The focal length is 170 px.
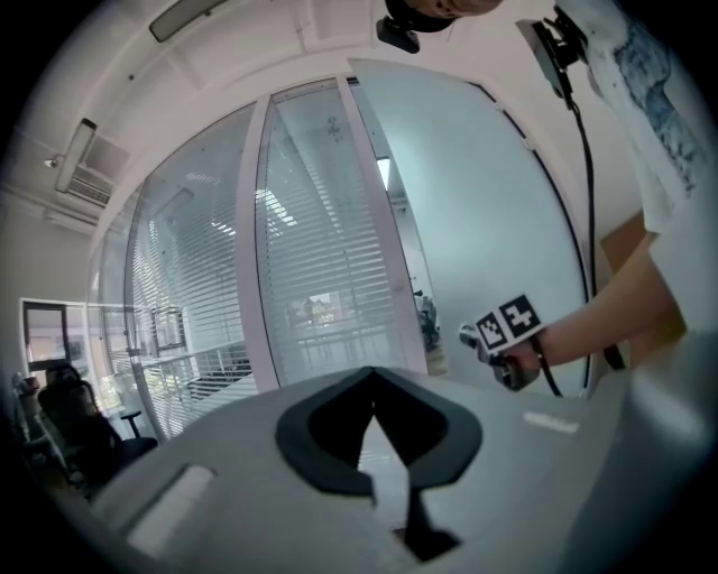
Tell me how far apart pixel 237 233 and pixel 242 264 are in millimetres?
112

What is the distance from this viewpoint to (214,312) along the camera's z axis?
449 millimetres

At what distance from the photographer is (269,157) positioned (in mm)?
496

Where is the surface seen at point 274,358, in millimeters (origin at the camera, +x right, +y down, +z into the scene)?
(-253, 204, 425)

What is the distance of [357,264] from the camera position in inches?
17.84

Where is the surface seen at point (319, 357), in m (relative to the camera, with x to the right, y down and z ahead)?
(-0.122, 0.194, 0.435)

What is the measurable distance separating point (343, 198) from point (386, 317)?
0.37 m

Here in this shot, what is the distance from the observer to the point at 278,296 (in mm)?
451

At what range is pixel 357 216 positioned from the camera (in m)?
0.46

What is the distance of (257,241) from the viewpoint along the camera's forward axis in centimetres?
46.1

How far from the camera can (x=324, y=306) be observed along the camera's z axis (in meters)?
0.45

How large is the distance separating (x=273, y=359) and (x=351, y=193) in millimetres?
535

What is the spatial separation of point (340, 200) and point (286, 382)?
55.3 cm

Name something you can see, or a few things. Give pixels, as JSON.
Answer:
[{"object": "door", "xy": [471, 224]}]

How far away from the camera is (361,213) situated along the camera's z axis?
0.47 m
